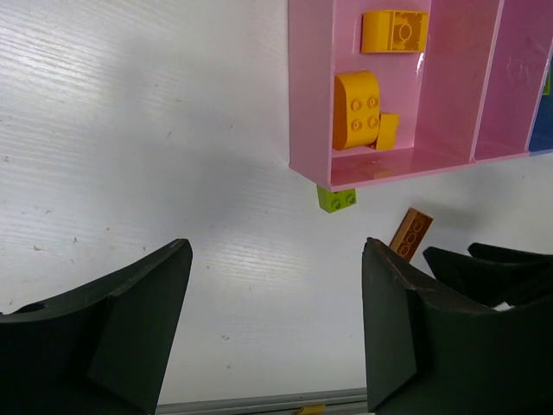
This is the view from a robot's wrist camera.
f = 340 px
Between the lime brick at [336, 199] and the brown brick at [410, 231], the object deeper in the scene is the brown brick.
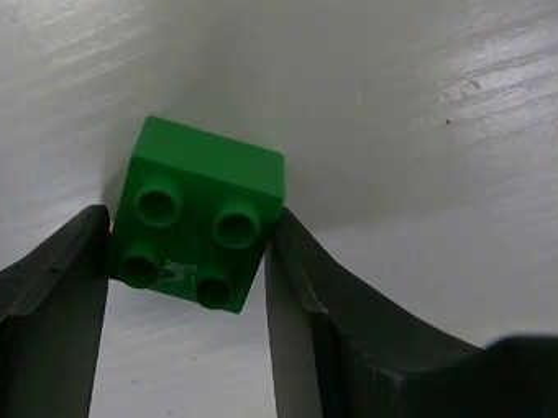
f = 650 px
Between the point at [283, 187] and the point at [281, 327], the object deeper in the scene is the point at [283, 187].
